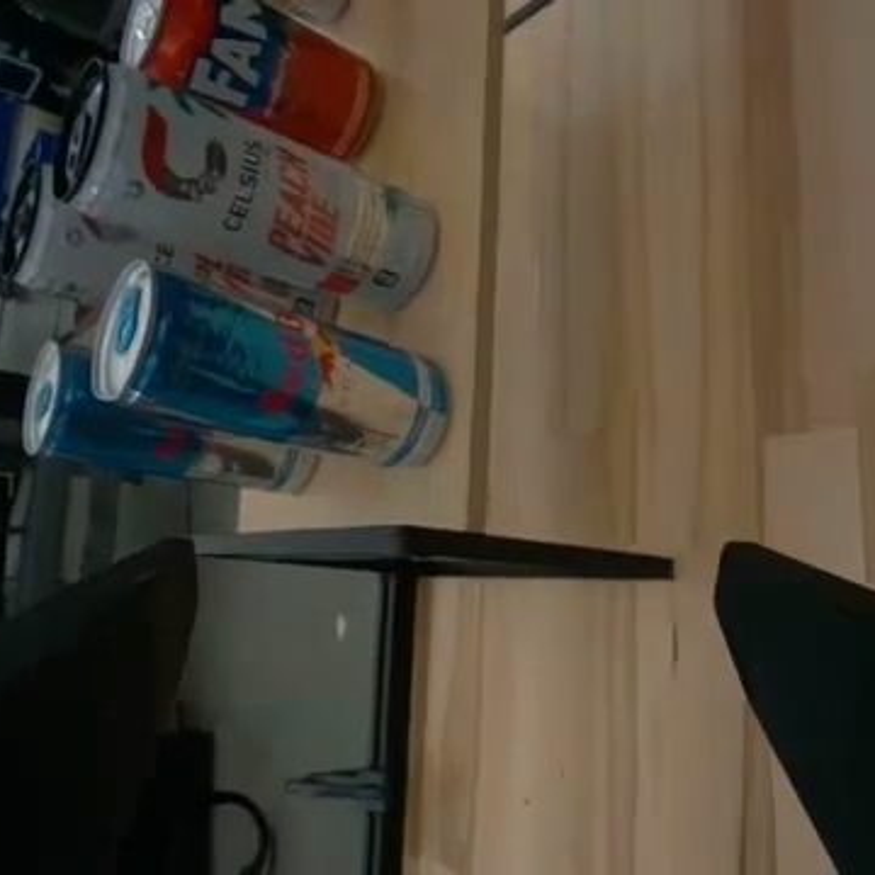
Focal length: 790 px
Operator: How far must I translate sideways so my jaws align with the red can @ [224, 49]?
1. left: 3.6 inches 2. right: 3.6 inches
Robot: 1
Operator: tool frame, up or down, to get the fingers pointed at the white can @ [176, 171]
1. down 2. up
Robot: 2
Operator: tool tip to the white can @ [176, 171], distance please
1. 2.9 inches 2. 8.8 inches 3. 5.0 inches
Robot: 2
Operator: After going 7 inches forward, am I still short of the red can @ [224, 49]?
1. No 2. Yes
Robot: 2
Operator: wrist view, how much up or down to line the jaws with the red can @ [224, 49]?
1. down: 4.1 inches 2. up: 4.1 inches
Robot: 2
